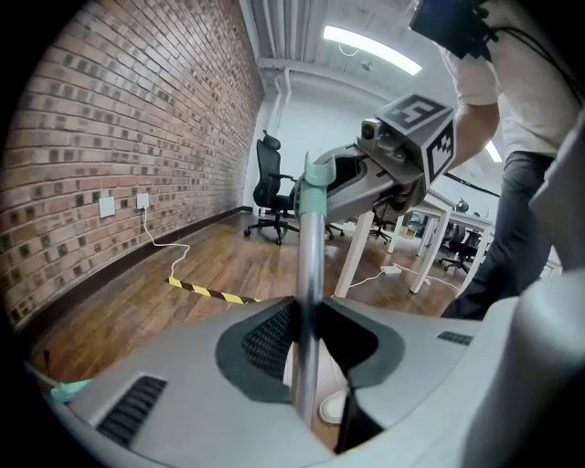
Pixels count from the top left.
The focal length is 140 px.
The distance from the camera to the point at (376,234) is two hundred thirty-five centimetres.
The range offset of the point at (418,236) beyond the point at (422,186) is two hundred sixty-six centimetres.
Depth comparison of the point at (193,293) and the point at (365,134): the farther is the point at (193,293).
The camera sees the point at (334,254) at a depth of one hundred thirty-three centimetres.
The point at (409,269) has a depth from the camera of one hundred twenty-two centimetres.
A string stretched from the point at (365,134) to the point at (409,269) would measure one hundred sixty-six centimetres.
